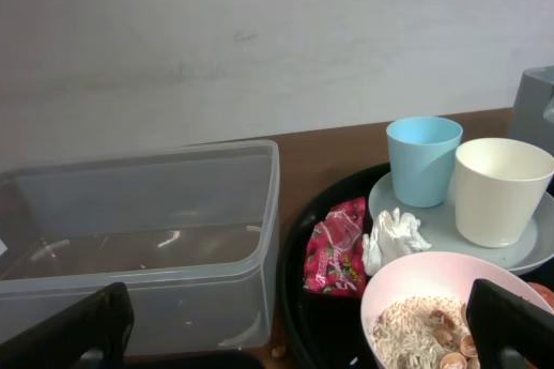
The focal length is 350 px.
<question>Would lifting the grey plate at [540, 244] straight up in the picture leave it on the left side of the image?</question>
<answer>no</answer>
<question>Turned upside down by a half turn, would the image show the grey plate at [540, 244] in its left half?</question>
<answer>yes</answer>
